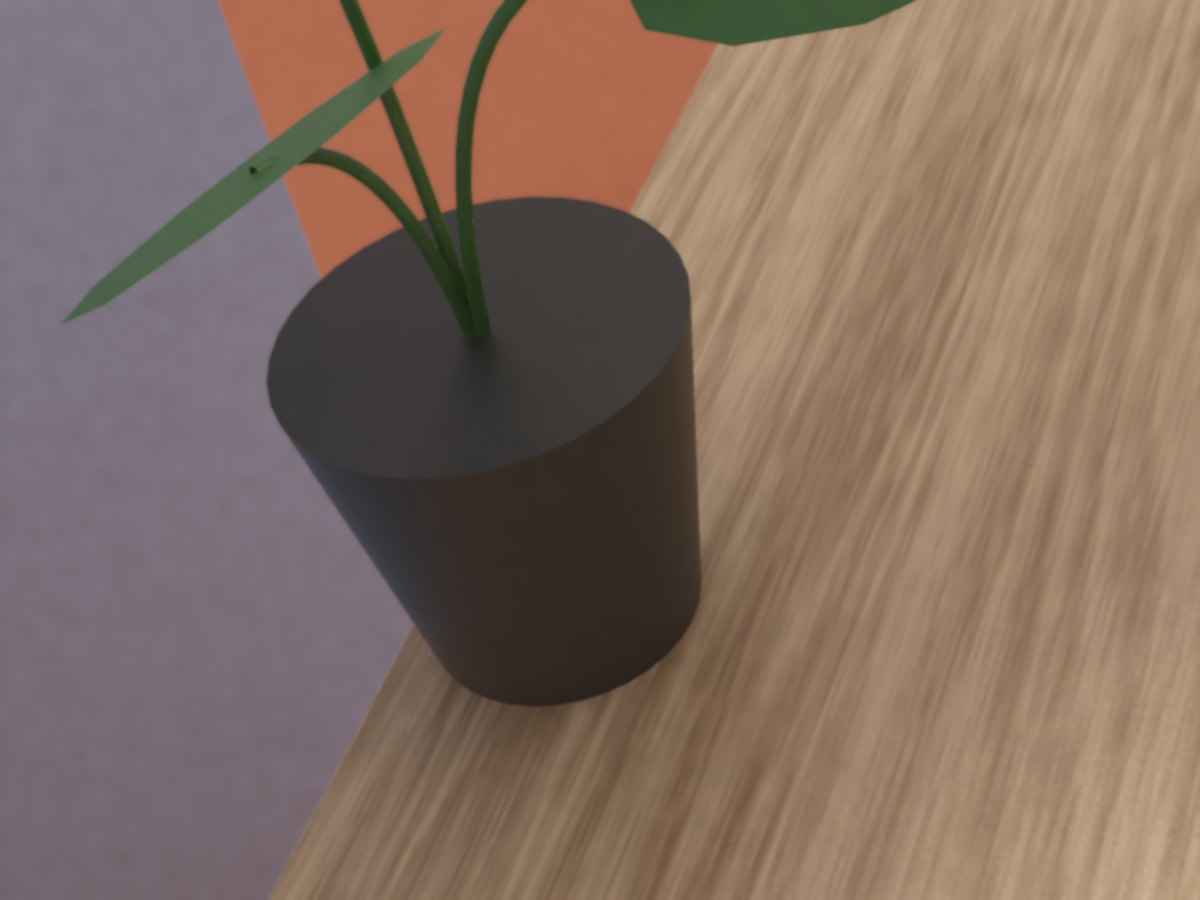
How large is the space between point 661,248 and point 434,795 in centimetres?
15.1

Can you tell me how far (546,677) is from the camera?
0.640 metres

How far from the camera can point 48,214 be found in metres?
0.928

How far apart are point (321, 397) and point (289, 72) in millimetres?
1848

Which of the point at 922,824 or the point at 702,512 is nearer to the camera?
the point at 922,824

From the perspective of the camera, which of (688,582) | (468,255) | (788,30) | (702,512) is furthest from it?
(702,512)

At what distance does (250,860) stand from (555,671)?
1.632 feet

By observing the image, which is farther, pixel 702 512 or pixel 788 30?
pixel 702 512

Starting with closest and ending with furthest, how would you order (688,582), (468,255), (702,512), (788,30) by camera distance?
1. (788,30)
2. (468,255)
3. (688,582)
4. (702,512)

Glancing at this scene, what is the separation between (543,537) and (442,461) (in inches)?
1.33

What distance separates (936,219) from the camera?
0.770m

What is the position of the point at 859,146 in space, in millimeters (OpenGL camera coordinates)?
(84, 99, -807)

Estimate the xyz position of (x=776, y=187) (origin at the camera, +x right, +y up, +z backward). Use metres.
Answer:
(0.057, 0.085, -0.801)

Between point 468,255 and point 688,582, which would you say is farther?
point 688,582

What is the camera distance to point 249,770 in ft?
3.584

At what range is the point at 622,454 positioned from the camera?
59.1cm

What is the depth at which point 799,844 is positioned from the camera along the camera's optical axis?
0.598m

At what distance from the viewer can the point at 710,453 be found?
2.334 feet

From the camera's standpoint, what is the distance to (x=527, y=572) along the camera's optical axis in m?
0.606

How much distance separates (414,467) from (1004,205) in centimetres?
26.3

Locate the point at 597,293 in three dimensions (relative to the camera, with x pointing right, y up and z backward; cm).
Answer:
(-0.1, 3.9, -61.6)

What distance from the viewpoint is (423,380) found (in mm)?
605

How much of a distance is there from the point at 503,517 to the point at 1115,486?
17.9cm
